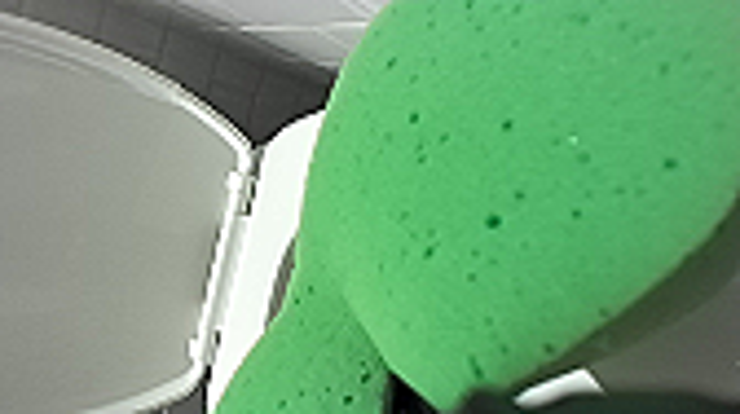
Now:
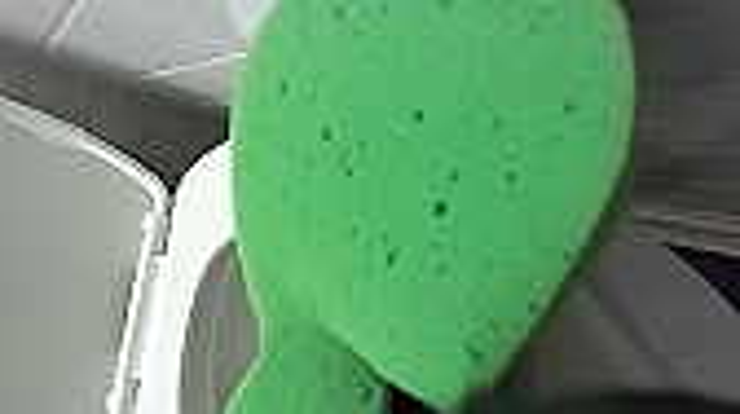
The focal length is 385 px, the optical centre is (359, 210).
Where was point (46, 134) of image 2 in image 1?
[140, 85]
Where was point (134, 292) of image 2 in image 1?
[218, 252]
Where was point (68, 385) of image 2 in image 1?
[156, 329]
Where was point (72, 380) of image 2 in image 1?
[160, 325]
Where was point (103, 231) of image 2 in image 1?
[190, 186]
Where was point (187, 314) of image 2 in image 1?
[273, 277]
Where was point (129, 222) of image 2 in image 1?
[214, 178]
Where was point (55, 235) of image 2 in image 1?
[146, 187]
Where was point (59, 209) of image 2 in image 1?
[151, 161]
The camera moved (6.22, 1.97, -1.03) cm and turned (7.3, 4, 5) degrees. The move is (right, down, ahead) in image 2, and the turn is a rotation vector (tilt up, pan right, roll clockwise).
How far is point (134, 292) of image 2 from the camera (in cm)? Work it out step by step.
In image 1: (218, 252)
Lens distortion: small
With the camera's turn undone = (218, 252) rotated by (-7.3, -4, -5) degrees = (189, 319)
Disparity in x = 189 − 134 = 55 px
Pixels from centre = 189 − 359 = -170 px
Depth = (focal length × move right − pixels from centre × move ahead) / disparity = (385 × 6.22 − (-170) × (-1.03)) / 55 = (2394.7 − 175.1) / 55 = 2219.6 / 55 = 40.4 cm
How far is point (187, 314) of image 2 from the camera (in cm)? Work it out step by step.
In image 1: (273, 277)
Lens distortion: small
With the camera's turn undone = (273, 277) rotated by (-7.3, -4, -5) degrees = (250, 340)
Disparity in x = 250 − 187 = 63 px
Pixels from centre = 250 − 359 = -109 px
Depth = (focal length × move right − pixels from centre × move ahead) / disparity = (385 × 6.22 − (-109) × (-1.03)) / 63 = (2394.7 − 112.27) / 63 = 2282.43 / 63 = 36.2 cm
